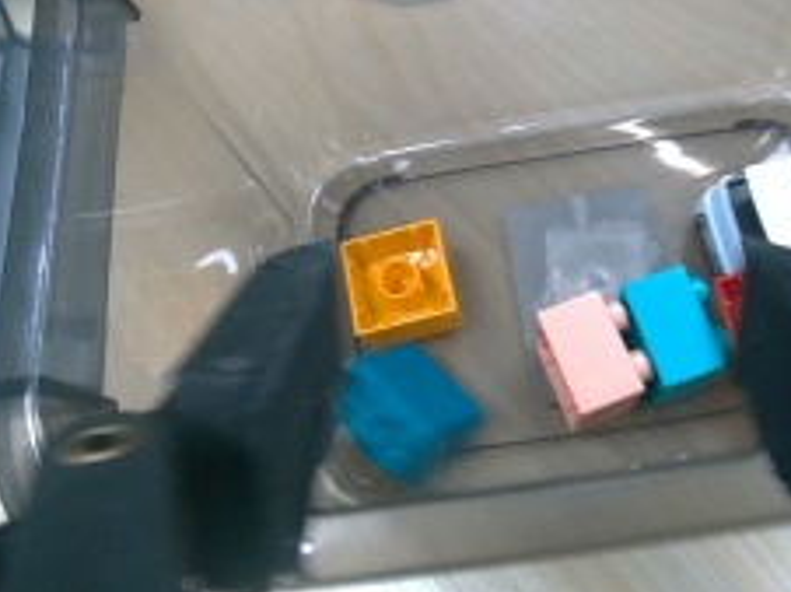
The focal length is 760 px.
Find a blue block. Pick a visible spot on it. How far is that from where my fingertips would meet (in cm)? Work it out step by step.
Where the fingertips would meet: at (533, 303), depth ≈ 11.2 cm
Blue block: at (411, 415), depth ≈ 22.9 cm
Forward = object depth − fingertip depth = 22.9 − 11.2 = 11.7 cm
Right of the fingertips ≈ -2.7 cm
Down from the fingertips ≈ 4.2 cm
Total distance = √(forward² + right² + down²) = √(11.7² + (-2.7)² + 4.2²) = 12.7 cm
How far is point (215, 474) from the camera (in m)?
0.072
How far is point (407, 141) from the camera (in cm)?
28.7
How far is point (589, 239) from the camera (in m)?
0.264
